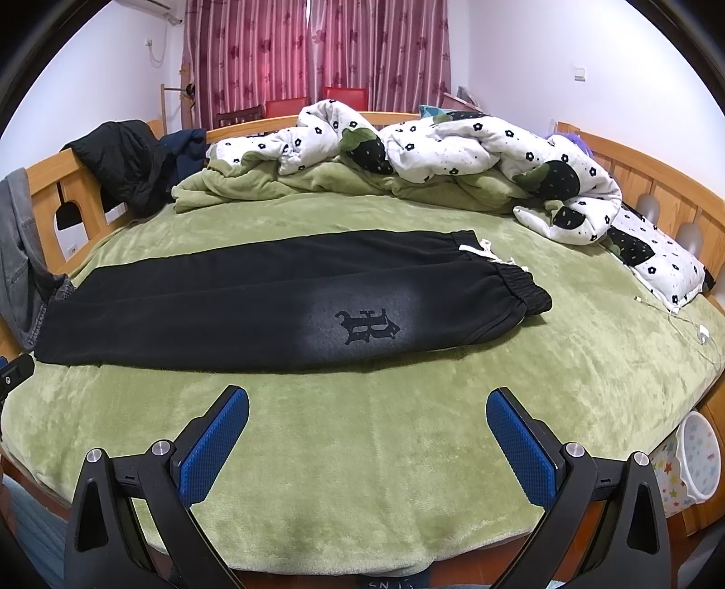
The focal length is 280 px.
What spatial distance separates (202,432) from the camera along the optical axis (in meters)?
0.074

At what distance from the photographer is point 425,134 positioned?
2.223 feet

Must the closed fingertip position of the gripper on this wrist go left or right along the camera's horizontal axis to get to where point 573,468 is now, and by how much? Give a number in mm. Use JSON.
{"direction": "right", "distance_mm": 58}

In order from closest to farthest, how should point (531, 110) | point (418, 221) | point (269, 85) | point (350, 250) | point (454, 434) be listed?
point (454, 434) → point (350, 250) → point (418, 221) → point (531, 110) → point (269, 85)

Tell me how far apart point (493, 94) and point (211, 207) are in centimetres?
219.4

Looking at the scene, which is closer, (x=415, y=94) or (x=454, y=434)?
(x=454, y=434)

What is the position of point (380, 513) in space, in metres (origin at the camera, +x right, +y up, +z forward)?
(0.011, -0.171, 0.188)

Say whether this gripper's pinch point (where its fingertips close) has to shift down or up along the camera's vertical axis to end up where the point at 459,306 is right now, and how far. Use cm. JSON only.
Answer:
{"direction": "up", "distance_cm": 3.8}

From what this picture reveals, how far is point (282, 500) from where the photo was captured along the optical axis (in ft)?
0.623

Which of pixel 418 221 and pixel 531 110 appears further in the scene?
pixel 531 110

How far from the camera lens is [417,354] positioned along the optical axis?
324 mm

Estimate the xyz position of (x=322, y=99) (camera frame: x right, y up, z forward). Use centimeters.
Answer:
(-37.3, 172.2, 181.1)

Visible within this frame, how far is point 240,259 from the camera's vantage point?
0.485 metres

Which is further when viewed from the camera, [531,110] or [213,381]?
[531,110]

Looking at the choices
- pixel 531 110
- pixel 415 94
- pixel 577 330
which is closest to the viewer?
pixel 577 330

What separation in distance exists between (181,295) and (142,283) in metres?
0.181

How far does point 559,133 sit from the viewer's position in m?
1.009

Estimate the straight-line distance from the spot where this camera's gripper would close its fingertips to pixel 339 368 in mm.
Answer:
181

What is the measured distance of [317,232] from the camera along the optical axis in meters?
0.576

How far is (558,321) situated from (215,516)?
501 mm

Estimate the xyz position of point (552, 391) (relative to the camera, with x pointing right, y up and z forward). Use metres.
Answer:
(0.218, -0.098, 0.268)

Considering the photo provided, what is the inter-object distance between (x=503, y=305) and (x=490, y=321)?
0.131 ft

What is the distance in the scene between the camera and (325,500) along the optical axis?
194mm

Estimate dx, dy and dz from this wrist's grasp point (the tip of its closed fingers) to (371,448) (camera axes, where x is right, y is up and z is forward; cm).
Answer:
(0.2, -9.2, 10.5)

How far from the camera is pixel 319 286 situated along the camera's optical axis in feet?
1.223

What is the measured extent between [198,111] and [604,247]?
297.3cm

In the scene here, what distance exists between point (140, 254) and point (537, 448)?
2.768ft
